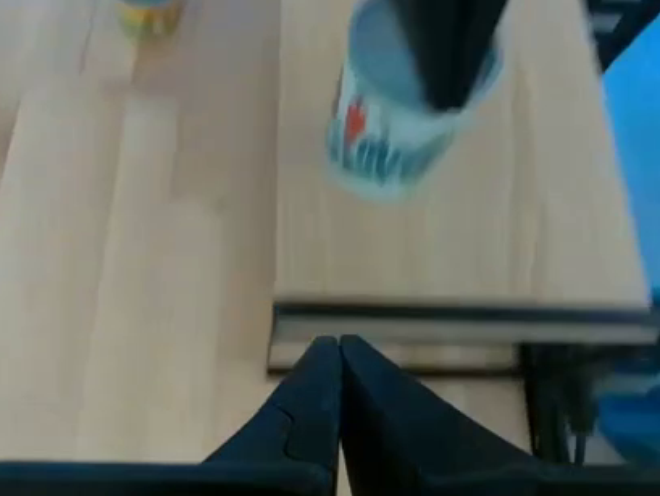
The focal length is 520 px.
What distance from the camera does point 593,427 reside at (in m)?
0.38

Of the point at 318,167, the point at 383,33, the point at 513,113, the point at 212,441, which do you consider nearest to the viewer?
the point at 383,33

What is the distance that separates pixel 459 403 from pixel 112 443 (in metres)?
0.26

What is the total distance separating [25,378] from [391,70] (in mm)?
340

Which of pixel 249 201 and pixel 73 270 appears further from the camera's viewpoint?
pixel 249 201

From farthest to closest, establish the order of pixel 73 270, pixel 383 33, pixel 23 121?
pixel 23 121
pixel 73 270
pixel 383 33

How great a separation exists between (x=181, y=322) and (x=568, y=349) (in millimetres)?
279

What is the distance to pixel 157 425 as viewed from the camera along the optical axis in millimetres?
361

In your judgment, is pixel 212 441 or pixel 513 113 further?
pixel 212 441

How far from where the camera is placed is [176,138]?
1.476ft

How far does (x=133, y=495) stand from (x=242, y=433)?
1.23 inches

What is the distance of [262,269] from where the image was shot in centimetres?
41.7

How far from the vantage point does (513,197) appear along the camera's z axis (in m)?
0.30

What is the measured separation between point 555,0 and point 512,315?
0.763ft

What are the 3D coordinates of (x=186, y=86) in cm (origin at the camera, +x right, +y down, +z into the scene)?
(-13.2, -14.7, 47.1)

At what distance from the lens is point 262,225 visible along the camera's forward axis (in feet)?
1.42

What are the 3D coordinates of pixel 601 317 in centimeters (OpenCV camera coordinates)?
(12.2, 3.2, 24.5)

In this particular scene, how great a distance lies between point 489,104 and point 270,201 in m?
0.19

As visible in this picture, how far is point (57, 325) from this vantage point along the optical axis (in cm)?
37.6

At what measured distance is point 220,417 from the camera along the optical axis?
37.0 cm

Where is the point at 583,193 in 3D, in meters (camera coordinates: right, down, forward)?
(0.140, -0.030, 0.304)

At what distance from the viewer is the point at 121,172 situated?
43.0cm

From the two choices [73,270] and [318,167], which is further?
[73,270]
